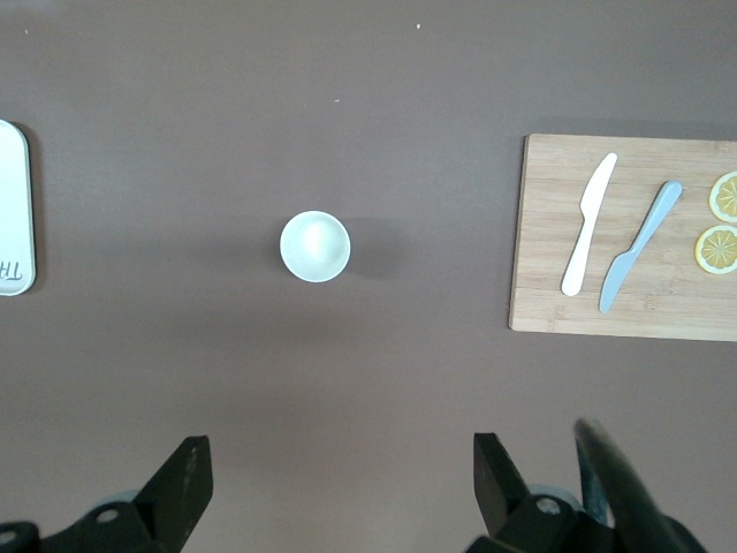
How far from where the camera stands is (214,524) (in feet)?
2.041

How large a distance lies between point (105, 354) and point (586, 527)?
637 mm

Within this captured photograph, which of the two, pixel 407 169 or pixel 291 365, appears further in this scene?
pixel 291 365

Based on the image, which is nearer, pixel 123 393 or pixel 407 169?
pixel 407 169

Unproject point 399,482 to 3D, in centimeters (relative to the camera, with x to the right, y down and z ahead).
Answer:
(3.7, 27.7, 60.3)

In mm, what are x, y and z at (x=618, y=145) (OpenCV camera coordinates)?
(288, -155, 515)

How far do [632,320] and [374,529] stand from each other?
1.443ft

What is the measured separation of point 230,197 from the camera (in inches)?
21.83

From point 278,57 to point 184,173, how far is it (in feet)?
0.595

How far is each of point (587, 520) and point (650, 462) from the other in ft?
1.989

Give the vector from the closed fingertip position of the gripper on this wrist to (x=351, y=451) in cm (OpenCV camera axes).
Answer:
(-1.6, 17.3, 43.5)

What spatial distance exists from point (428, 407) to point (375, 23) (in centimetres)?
47.7

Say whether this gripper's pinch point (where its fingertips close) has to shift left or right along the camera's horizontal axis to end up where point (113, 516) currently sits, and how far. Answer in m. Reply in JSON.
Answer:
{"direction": "left", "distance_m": 0.049}

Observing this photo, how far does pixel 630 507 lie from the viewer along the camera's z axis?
9.5cm

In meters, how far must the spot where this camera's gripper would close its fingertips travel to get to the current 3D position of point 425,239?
0.412

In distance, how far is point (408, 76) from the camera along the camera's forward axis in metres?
0.525

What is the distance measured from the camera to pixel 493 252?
1.812ft

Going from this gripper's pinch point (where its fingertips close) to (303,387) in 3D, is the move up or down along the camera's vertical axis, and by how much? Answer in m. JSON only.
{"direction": "down", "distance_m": 0.084}

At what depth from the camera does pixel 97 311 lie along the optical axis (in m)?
0.583

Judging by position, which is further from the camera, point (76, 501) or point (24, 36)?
point (76, 501)

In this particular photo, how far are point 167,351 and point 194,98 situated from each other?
0.325 m

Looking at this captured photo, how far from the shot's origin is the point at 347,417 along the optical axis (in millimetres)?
592

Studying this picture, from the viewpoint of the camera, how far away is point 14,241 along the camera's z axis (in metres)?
0.569

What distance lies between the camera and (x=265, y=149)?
544 millimetres

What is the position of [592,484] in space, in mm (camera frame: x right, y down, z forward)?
(52, 48, 104)
